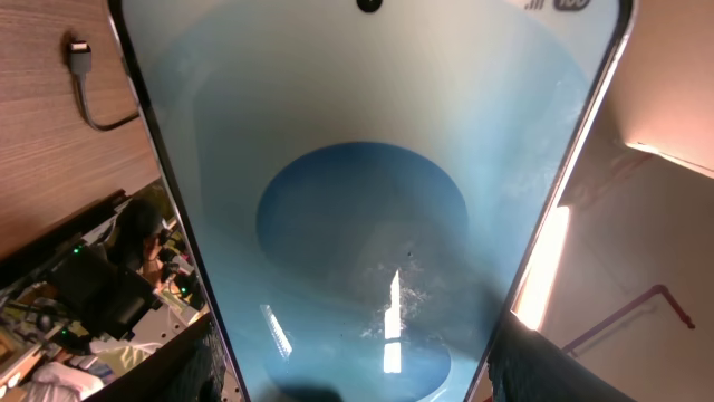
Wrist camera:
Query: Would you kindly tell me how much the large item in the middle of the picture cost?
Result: Sorry, I can't tell its price.
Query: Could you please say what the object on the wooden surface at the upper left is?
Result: It is a dark cable with a metal-tipped connector on its end.
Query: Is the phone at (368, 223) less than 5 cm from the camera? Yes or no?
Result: no
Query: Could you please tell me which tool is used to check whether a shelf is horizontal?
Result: A spirit level.
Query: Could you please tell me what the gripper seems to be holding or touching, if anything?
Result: A smartphone, it appears.
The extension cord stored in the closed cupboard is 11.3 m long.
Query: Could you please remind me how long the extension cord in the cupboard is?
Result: It is 11.3 m long.
